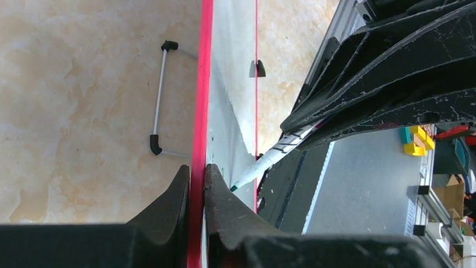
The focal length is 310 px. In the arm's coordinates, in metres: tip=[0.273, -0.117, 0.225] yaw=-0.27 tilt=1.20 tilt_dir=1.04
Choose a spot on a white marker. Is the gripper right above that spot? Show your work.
White marker: pixel (293, 139)
Going straight down, the gripper lands at: (87, 192)
Error right in the picture ≈ 0.079 m
Error up in the picture ≈ 0.027 m
Picture right, in the arm's axes = (cos(yaw), sin(yaw)) = (cos(-0.27), sin(-0.27)) = (0.964, -0.267)
Picture up, in the arm's axes = (-sin(yaw), cos(yaw)) = (0.267, 0.964)
Move = error right × picture right + error up × picture up = 0.079 × (0.964, -0.267) + 0.027 × (0.267, 0.964) = (0.083, 0.005) m
Target = tip + move = (0.273, -0.117) + (0.083, 0.005) = (0.356, -0.112) m
Distance to move = √(0.083² + 0.005²) = 0.083 m
Lined up (within 0.02 m)? 0.083 ≥ 0.02, so no
